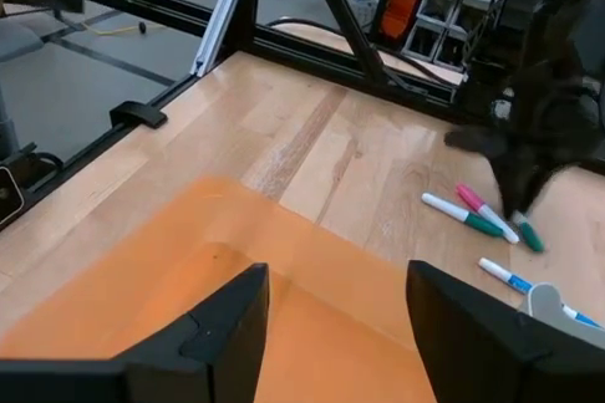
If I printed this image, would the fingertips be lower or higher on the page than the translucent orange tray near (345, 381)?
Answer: Higher.
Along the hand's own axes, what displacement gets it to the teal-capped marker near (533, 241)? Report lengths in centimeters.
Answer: Right by 23.5 cm, then down by 12.2 cm, then forward by 28.0 cm.
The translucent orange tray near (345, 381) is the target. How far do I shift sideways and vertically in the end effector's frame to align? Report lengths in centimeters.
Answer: Right by 2.4 cm, then down by 15.9 cm.
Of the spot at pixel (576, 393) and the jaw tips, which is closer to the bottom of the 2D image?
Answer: The spot at pixel (576, 393).
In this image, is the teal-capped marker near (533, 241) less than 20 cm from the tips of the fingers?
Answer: No.
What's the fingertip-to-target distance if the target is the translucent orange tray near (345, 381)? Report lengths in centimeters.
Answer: ~20.5 cm.
